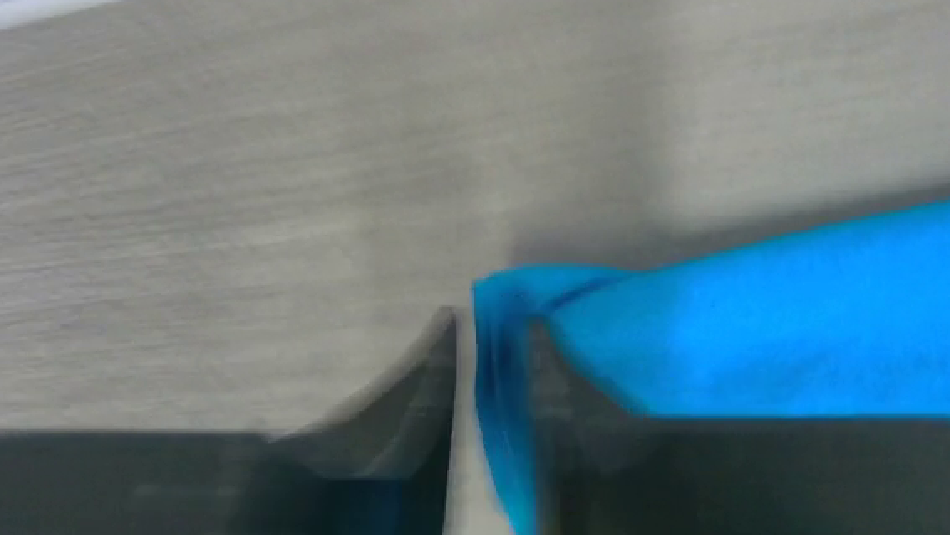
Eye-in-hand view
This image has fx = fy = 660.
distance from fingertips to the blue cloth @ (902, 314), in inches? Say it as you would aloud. Four inches
